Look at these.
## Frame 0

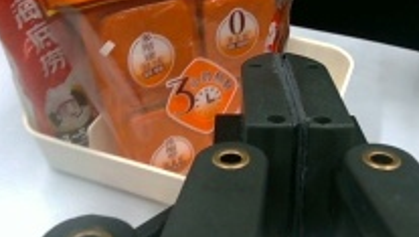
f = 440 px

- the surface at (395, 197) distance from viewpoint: 65 millimetres
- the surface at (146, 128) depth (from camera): 318 millimetres
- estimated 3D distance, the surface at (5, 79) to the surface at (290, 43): 294 millimetres
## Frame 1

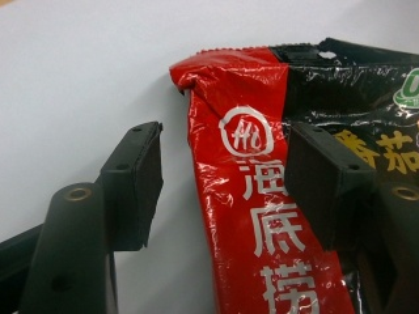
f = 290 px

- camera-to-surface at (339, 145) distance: 84 millimetres
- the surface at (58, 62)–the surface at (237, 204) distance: 127 millimetres
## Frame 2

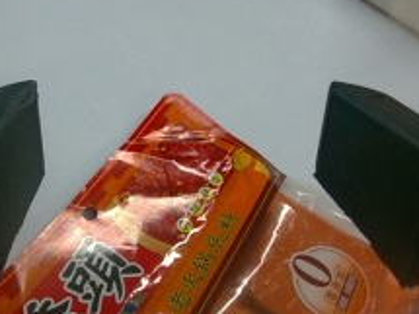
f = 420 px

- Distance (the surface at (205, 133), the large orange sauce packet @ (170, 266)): 86 millimetres
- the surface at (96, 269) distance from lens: 201 millimetres
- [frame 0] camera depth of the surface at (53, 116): 336 millimetres
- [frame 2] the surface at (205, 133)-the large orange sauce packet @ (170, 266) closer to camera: the large orange sauce packet @ (170, 266)
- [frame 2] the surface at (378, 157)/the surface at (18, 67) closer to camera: the surface at (378, 157)
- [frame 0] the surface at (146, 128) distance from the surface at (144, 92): 28 millimetres
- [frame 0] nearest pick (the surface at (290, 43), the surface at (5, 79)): the surface at (290, 43)
